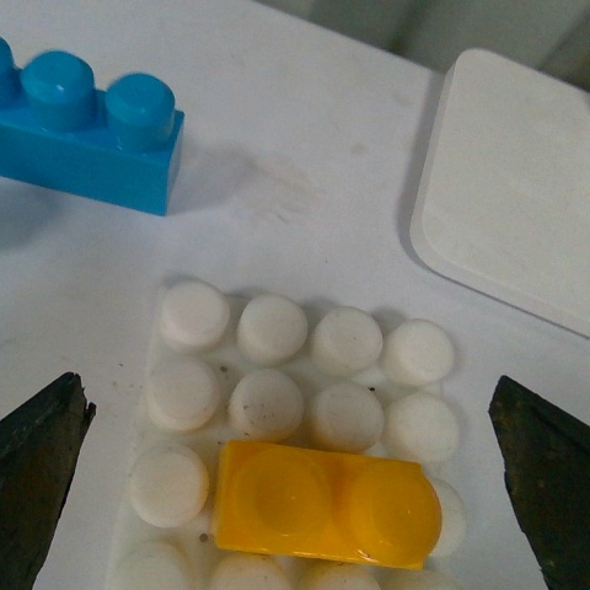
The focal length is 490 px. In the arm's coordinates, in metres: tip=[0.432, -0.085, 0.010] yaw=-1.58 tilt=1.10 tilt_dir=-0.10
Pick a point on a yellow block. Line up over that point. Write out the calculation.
Yellow block: at (288, 500)
Going straight down, the gripper lands at: (231, 459)
Gap right in the image: about 0.014 m
Gap up in the image: about -0.013 m
Image right, in the arm's axes = (cos(yaw), sin(yaw)) = (cos(-1.58), sin(-1.58)) = (-0.009, -1.000)
Image up, in the arm's axes = (-sin(yaw), cos(yaw)) = (1.000, -0.009)
Move = gap right * image right + gap up * image up = 0.014 * (-0.009, -1.000) + (-0.013) * (1.000, -0.009) = (-0.013, -0.014) m
Target = tip + move = (0.432, -0.085) + (-0.013, -0.014) = (0.419, -0.099) m
Length of the move = sqrt((-0.013)^2 + (-0.014)^2) = 0.019 m
Lined up to begin with (within 0.02 m)? 0.019 < 0.02, so yes
